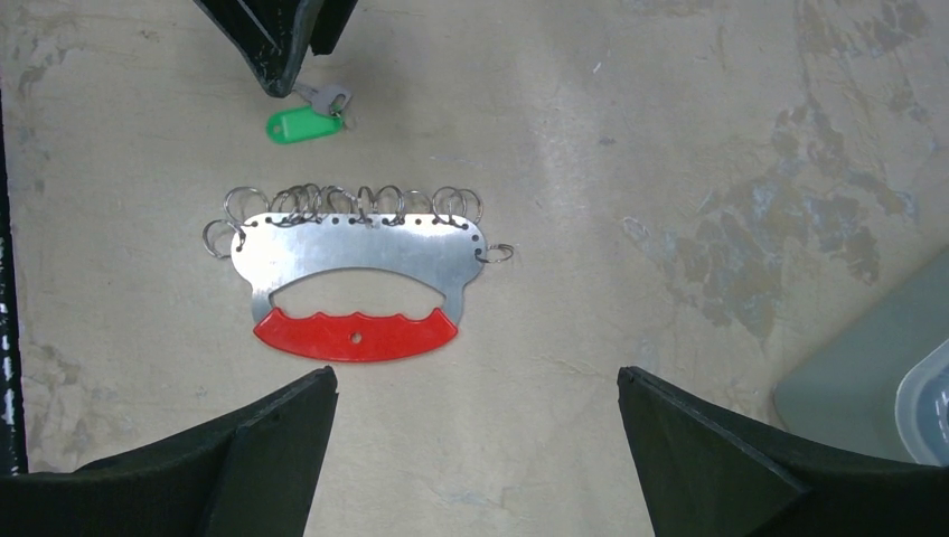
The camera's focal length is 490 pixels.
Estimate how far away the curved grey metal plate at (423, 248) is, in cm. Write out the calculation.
Physical size ≈ 14.8 cm
Edge pixels: (235, 266), (480, 269)
Apparent size = √((480 - 235)² + (269 - 266)²) = 245 px
Distance from the camera = focal length × physical size / apparent size = 490 × 14.8 / 245 = 29.6 cm
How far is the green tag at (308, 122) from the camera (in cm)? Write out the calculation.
Physical size ≈ 4.3 cm
Edge pixels: (267, 131), (334, 117)
Apparent size = √((334 - 267)² + (131 - 117)²) = 68 px
Distance from the camera = focal length × physical size / apparent size = 490 × 4.3 / 68 = 31.0 cm
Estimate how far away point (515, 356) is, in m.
0.292
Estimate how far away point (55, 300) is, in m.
0.284
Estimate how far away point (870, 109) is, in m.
0.334
